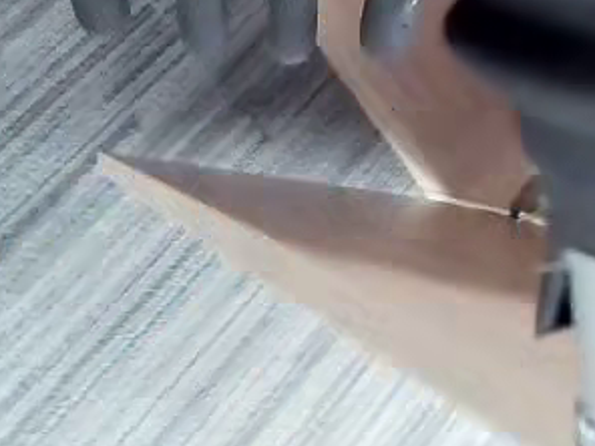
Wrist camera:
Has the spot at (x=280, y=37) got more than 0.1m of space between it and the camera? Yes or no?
yes
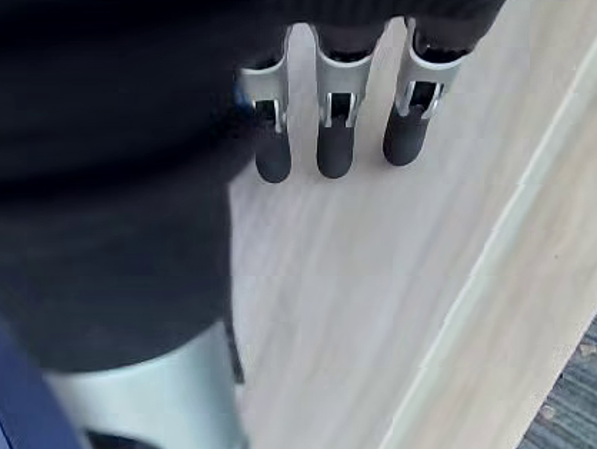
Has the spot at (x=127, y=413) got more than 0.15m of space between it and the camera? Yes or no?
no
